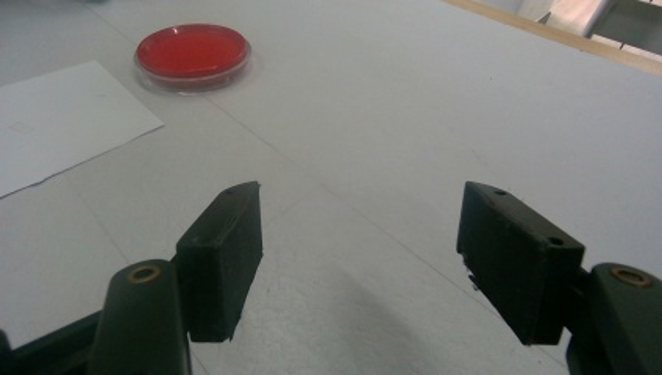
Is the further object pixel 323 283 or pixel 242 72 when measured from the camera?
pixel 242 72

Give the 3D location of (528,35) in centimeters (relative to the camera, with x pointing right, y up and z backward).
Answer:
(19.1, 14.7, -32.5)

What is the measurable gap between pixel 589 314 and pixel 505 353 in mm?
78

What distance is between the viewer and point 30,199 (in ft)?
0.529

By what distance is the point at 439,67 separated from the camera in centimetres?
27.3

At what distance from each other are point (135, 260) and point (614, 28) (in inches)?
69.00

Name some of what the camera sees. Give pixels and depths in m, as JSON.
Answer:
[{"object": "red dish", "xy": [192, 50], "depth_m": 0.243}]

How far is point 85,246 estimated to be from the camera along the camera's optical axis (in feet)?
0.480

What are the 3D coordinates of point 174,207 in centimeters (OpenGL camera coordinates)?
(-7.6, -1.0, -16.4)

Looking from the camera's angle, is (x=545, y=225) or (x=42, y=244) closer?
(x=545, y=225)

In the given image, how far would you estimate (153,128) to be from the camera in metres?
0.201

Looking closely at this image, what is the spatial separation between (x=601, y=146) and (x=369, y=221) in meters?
0.171

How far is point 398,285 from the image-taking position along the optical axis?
5.65 inches

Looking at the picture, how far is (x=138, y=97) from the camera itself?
221 millimetres

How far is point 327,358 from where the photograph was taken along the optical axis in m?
0.122

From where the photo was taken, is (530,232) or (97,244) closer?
(530,232)

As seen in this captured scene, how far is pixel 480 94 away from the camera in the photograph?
0.250 meters

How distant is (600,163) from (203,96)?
25.6cm
